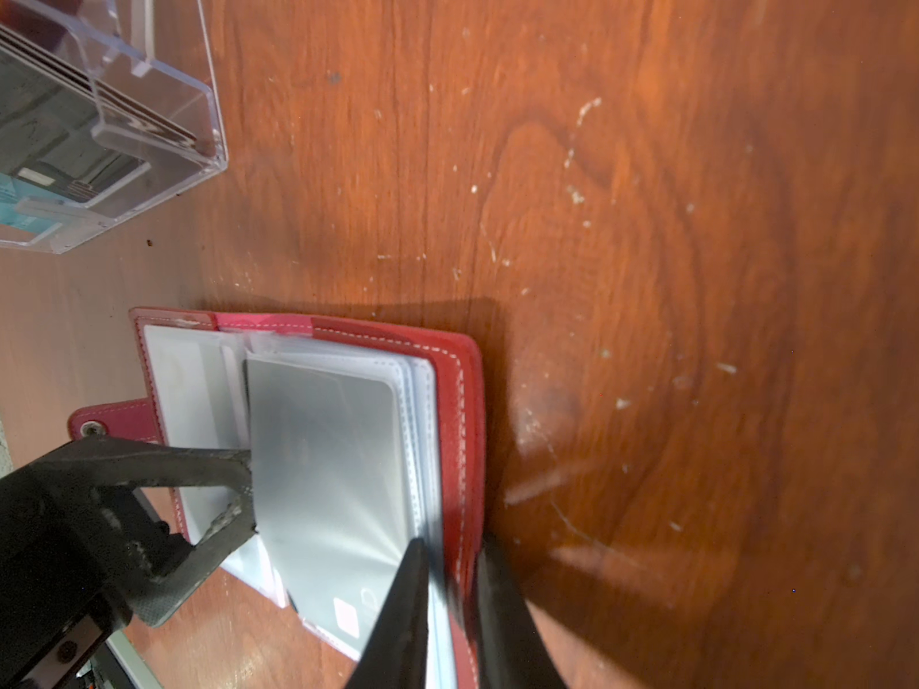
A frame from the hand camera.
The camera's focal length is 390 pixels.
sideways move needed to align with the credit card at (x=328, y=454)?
My estimate is 3.1cm to the left.

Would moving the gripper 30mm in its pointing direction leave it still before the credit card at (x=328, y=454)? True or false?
False.

